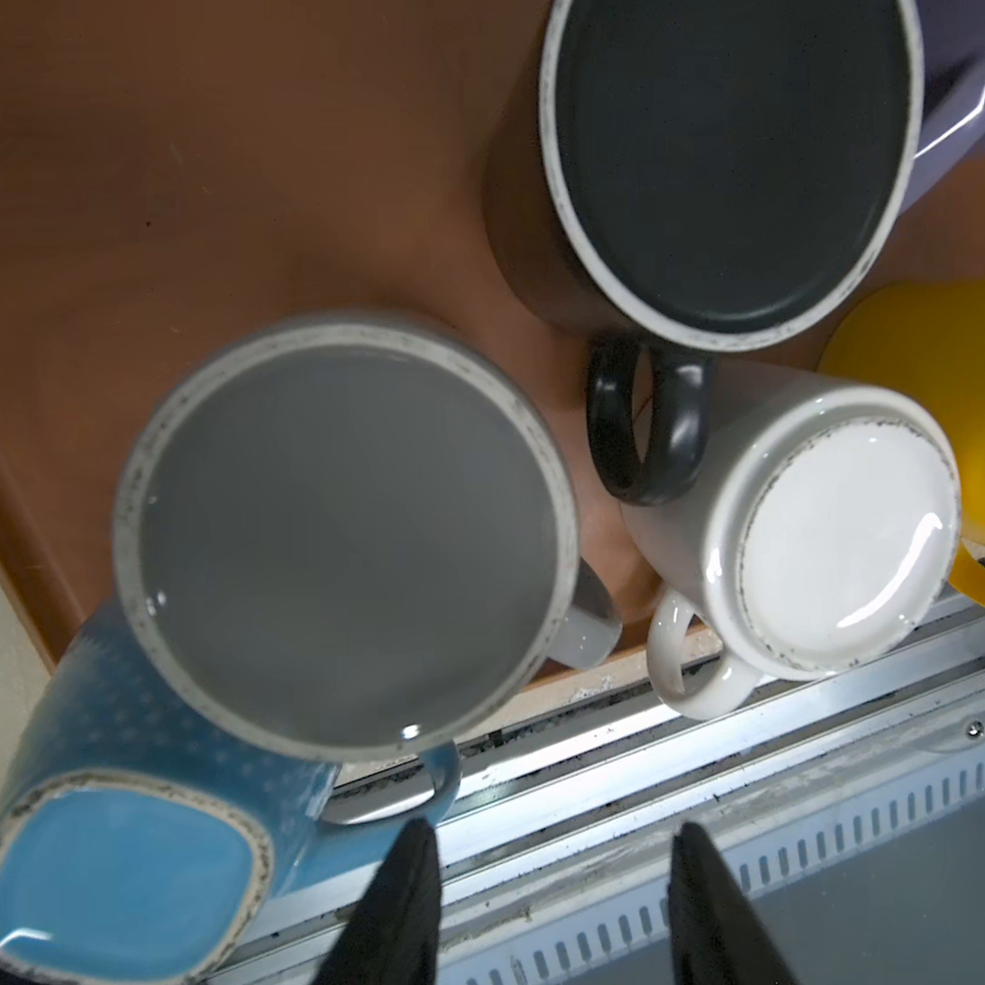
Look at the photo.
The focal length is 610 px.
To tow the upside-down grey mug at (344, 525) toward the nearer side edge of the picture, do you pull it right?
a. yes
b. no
b
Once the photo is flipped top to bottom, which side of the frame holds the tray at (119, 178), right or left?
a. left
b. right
a
